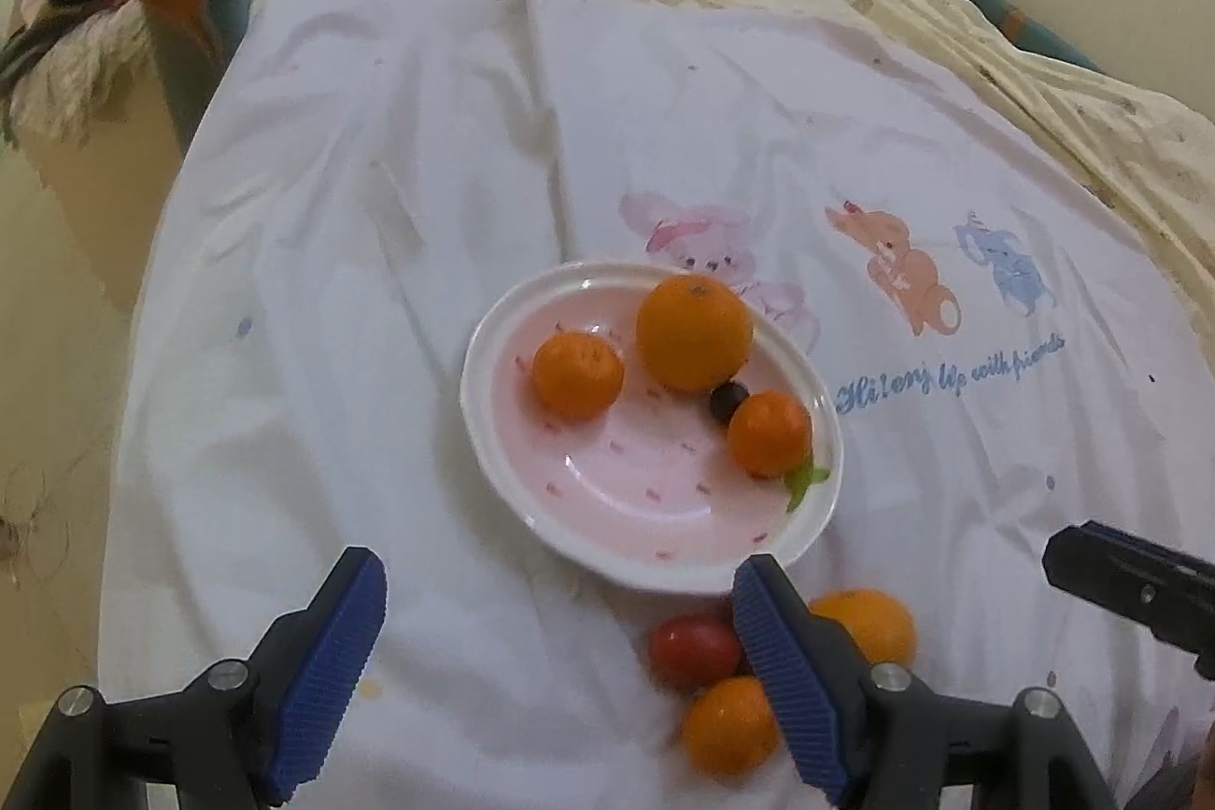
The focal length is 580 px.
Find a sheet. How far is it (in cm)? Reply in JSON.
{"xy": [416, 134], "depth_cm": 38.7}
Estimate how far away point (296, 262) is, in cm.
28.6
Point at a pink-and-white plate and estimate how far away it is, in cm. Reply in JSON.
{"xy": [639, 491], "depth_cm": 27.4}
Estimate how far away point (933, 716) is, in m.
0.061
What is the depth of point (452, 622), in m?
0.216
